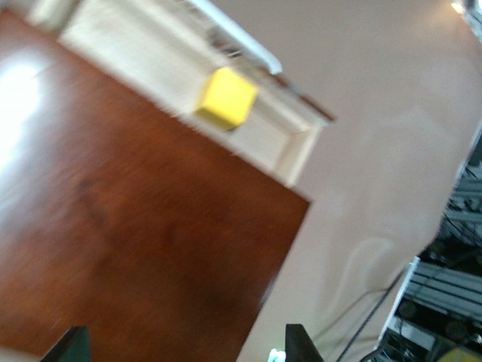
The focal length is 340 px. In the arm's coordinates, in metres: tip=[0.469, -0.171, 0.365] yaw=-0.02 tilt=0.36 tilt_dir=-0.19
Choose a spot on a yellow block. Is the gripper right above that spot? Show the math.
Yellow block: pixel (227, 98)
Spot straight below the gripper: (137, 254)
Error right in the image ≈ 0.118 m
Error up in the image ≈ 0.155 m
Image right, in the arm's axes = (cos(yaw), sin(yaw)) = (cos(-0.02), sin(-0.02)) = (1.000, -0.020)
Image up, in the arm's axes = (-sin(yaw), cos(yaw)) = (0.020, 1.000)
Move = error right · image right + error up · image up = 0.118 · (1.000, -0.020) + 0.155 · (0.020, 1.000) = (0.121, 0.153) m
Goal = tip + move = (0.469, -0.171) + (0.121, 0.153) = (0.590, -0.018) m
Distance to move = √(0.121² + 0.153²) = 0.195 m
Lined up (within 0.02 m)? 0.195 ≥ 0.02, so no
